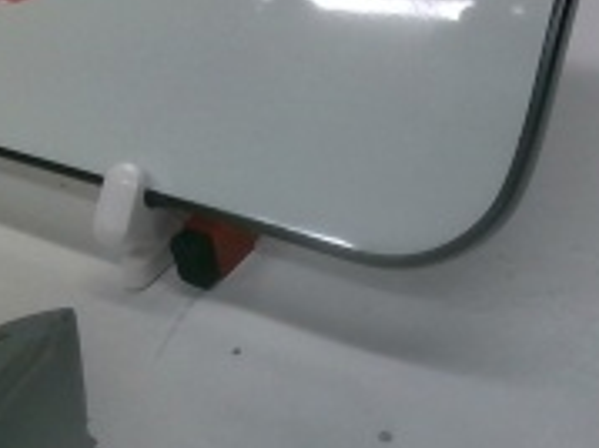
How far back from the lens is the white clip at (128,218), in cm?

19.8

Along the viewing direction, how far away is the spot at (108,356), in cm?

19.4

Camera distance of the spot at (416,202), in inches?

6.5

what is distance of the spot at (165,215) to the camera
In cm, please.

20.7

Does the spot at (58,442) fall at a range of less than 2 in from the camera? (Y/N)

N

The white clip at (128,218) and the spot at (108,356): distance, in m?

0.037

